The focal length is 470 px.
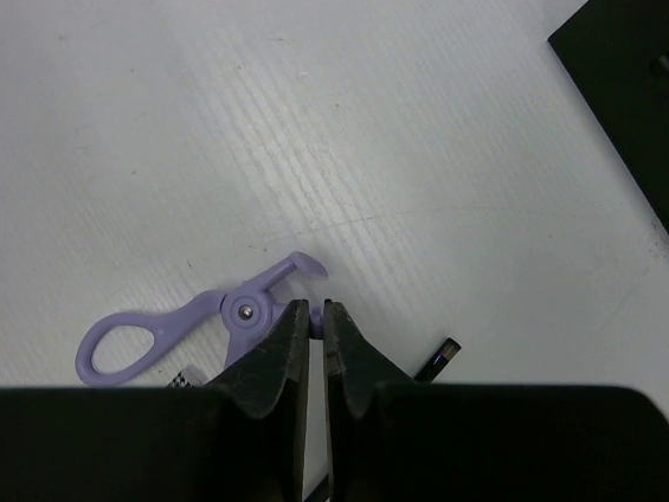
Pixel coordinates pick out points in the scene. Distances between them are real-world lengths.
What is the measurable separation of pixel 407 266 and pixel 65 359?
13.6cm

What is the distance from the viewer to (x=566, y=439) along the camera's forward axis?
3.2 centimetres

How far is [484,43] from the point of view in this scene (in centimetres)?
18.6

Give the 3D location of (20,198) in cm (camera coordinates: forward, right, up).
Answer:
(17.3, -12.1, 2.0)

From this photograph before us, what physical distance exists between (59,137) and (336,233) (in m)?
0.114

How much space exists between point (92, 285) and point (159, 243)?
3.0 centimetres

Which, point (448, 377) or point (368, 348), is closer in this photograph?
point (368, 348)

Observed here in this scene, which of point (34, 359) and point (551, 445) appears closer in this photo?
point (551, 445)

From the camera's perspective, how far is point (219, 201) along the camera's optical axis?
7.00 inches

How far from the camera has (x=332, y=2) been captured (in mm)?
183

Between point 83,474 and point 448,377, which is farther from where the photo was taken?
point 448,377

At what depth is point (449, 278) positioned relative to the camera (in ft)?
0.601

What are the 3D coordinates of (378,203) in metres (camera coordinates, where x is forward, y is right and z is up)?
(0.182, 0.017, 0.019)

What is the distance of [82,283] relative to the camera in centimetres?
17.4

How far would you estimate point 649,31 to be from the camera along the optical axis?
0.477 ft

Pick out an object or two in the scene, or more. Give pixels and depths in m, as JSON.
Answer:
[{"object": "lilac-handled scissors", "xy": [194, 320], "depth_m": 0.176}]

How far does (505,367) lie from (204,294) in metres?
0.119

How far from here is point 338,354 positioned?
0.097 m
